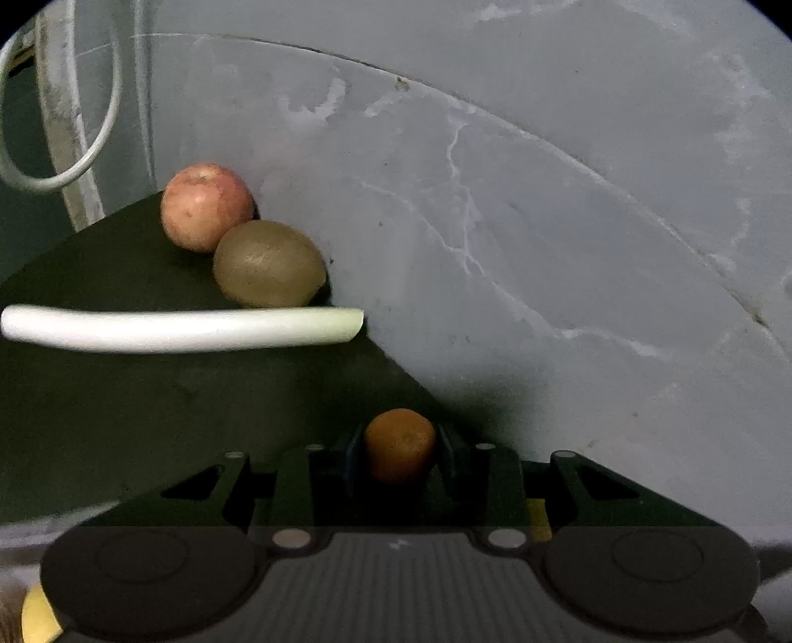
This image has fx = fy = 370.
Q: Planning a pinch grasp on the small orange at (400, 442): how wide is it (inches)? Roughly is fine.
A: 1 in.
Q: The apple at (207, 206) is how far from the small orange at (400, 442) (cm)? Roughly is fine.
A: 18 cm.
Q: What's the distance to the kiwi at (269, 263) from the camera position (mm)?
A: 179 mm.
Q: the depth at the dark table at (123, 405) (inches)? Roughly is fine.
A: 6 in.
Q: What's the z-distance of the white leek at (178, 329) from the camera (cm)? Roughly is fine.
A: 16 cm.
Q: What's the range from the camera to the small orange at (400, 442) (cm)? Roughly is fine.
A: 14 cm.
